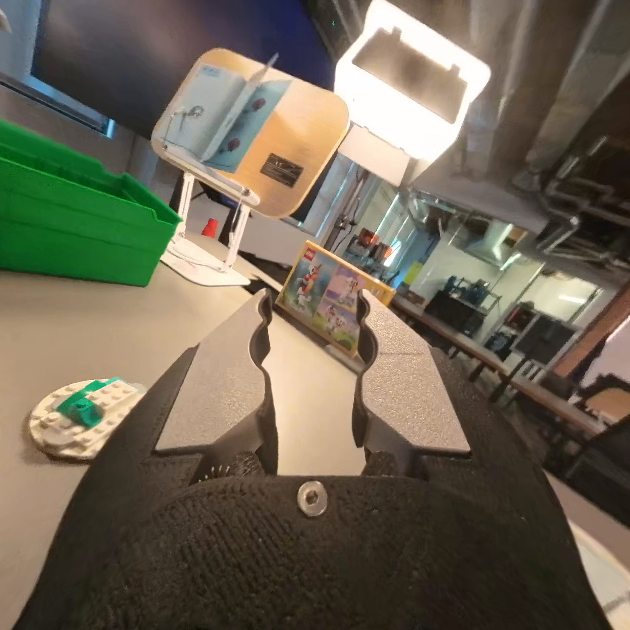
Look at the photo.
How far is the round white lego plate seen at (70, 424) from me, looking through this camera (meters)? Somewhere near 0.155m.
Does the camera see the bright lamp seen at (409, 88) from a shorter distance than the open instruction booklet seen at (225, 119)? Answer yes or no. yes
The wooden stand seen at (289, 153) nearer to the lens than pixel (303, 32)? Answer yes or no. yes
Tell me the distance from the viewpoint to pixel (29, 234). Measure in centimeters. Looks like 24.8cm.
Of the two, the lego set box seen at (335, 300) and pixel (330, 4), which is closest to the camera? Pretty sure it's the lego set box seen at (335, 300).
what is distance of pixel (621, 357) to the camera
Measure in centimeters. About 413.3cm.
